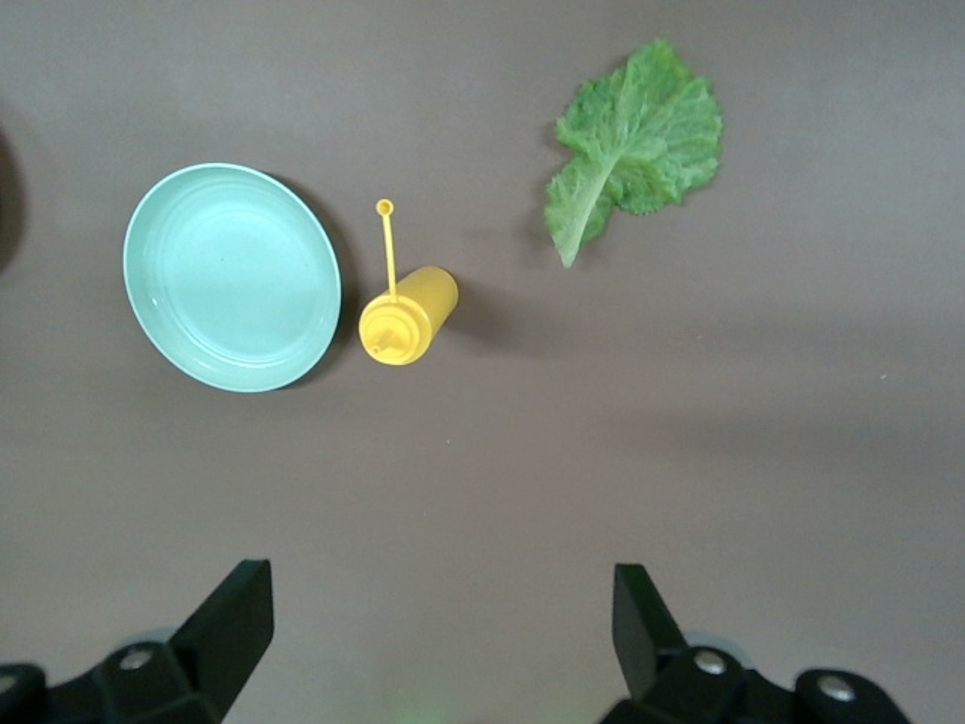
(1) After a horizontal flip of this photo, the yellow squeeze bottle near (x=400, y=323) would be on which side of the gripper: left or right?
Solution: right
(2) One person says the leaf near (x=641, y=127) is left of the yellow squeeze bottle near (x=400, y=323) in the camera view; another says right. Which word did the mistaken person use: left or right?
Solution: left
